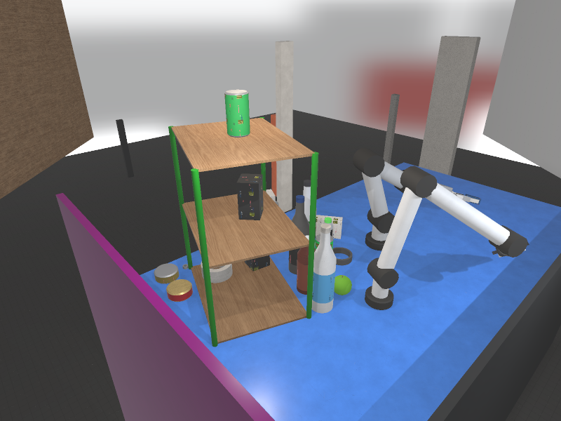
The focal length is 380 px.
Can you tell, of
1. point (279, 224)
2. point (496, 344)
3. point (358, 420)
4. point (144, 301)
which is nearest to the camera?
point (144, 301)

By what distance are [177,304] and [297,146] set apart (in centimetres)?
67.0

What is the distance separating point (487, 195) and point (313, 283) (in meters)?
1.328

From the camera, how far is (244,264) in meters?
1.439

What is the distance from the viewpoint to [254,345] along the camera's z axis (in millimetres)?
1091

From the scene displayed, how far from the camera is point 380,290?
3.946 ft

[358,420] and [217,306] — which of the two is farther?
[217,306]

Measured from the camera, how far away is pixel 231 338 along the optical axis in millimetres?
1108

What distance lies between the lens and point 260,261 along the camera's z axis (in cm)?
139.6

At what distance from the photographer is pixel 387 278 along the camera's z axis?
1167mm

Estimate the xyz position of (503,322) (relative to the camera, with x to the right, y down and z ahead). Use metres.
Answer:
(0.695, 0.348, 1.168)

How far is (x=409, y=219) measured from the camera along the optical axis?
43.35 inches

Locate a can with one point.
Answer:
(179, 290)

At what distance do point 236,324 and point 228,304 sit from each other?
0.324ft

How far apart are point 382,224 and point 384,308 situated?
0.376m

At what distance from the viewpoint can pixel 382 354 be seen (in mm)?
1059

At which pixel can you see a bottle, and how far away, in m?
(324,273), 1.136 m

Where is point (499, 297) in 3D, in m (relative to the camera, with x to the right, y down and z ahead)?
(0.744, 0.294, 1.273)

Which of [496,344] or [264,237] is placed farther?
[264,237]
